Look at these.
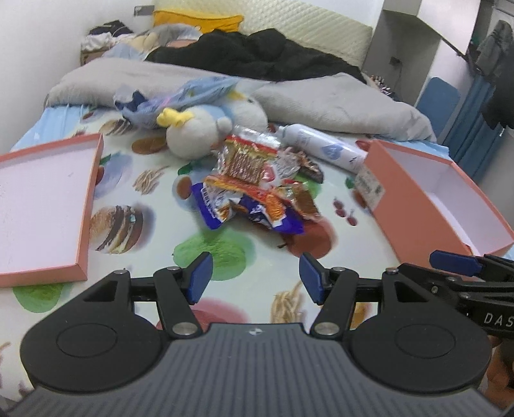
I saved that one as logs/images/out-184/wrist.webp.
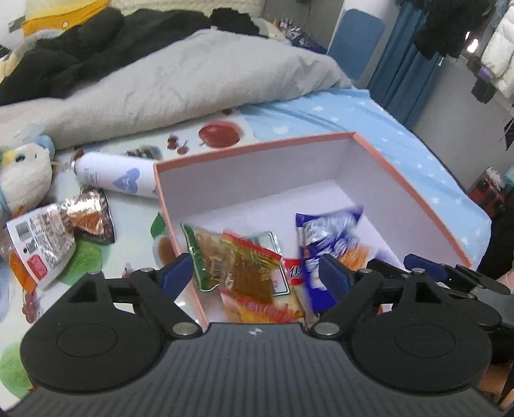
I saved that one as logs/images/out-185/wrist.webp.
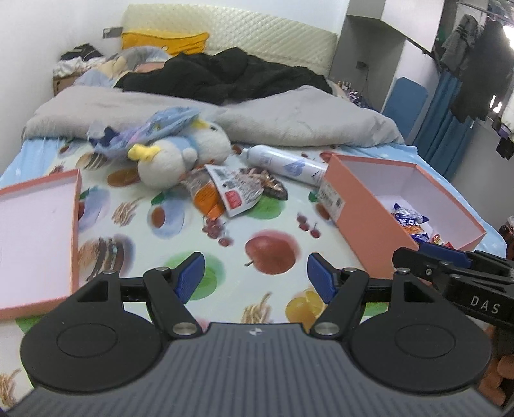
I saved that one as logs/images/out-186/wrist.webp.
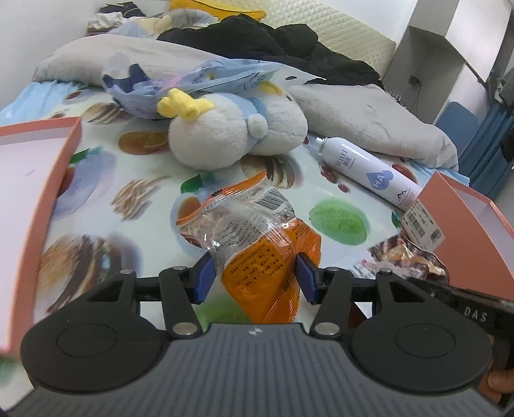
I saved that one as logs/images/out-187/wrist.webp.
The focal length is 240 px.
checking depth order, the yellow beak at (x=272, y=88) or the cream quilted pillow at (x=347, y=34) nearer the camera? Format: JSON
{"value": "yellow beak"}
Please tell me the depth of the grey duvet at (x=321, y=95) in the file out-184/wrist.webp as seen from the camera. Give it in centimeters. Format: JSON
{"value_cm": 68.8}
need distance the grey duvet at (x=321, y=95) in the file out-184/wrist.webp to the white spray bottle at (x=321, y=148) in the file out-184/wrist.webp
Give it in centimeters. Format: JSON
{"value_cm": 28.6}
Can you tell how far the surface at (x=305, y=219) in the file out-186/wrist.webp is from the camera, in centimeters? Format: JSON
{"value_cm": 47.9}
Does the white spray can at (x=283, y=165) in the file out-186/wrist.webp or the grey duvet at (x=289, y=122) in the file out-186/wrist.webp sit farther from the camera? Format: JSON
{"value": "grey duvet"}
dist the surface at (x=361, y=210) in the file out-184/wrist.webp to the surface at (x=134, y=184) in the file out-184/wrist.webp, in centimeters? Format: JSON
{"value_cm": 41.2}
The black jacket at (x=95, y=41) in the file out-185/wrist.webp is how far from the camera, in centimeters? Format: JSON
{"value_cm": 44.9}
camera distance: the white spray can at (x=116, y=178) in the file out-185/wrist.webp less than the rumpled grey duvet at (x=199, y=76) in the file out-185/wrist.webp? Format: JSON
{"value": true}
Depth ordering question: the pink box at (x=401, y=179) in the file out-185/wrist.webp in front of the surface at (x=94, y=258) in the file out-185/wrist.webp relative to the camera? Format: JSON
{"value": false}
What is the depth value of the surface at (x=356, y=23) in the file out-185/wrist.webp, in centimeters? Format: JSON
{"value_cm": 122.6}
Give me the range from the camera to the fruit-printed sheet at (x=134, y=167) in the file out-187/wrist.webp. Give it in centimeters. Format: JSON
{"value_cm": 27.0}
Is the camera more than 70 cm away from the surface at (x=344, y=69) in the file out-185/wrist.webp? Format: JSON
{"value": true}
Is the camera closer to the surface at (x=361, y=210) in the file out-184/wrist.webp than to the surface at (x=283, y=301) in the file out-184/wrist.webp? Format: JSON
{"value": false}
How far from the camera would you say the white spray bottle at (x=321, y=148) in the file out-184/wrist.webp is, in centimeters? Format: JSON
{"value_cm": 51.2}
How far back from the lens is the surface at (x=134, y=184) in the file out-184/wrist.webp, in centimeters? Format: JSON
{"value_cm": 35.9}
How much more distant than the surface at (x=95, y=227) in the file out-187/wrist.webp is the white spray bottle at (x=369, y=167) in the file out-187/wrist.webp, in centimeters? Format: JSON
{"value_cm": 19.0}
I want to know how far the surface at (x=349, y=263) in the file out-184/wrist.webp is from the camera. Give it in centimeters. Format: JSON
{"value_cm": 33.0}
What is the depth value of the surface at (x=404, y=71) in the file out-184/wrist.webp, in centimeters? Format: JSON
{"value_cm": 169.2}
